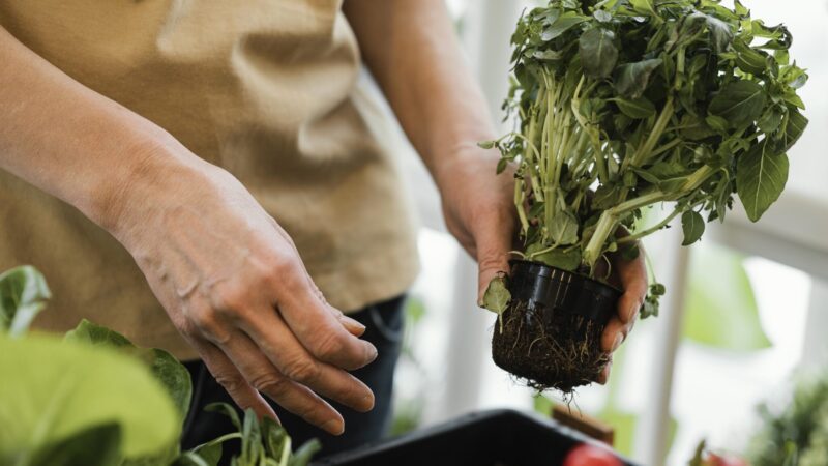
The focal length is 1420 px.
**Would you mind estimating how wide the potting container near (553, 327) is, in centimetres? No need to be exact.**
7 centimeters

